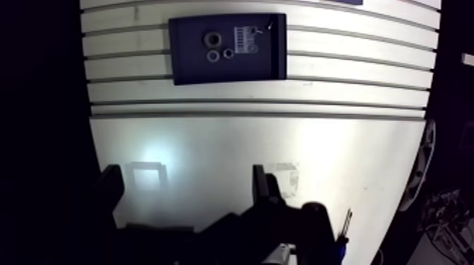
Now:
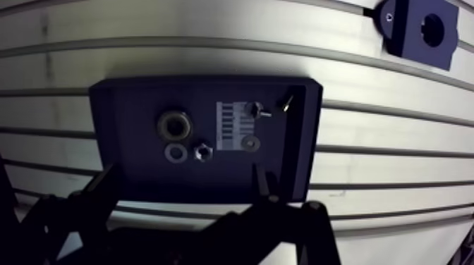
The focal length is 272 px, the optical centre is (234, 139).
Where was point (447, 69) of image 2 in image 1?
[361, 4]
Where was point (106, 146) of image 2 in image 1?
[174, 52]
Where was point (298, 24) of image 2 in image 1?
out of view
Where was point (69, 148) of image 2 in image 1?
[144, 62]
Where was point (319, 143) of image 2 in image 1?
[289, 49]
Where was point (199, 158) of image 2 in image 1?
[226, 56]
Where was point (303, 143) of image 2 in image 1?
[280, 44]
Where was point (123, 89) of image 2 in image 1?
[184, 23]
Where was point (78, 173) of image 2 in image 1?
[148, 78]
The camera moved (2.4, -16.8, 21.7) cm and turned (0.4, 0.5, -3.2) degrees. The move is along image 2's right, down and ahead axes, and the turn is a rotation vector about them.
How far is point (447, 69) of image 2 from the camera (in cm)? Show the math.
Match in image 1: (361, 4)
Lens distortion: too large to triangulate
Depth ≈ 21.7 cm
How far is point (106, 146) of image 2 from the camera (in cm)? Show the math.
Match in image 1: (174, 52)
Lens distortion: too large to triangulate
Depth ≈ 25.0 cm
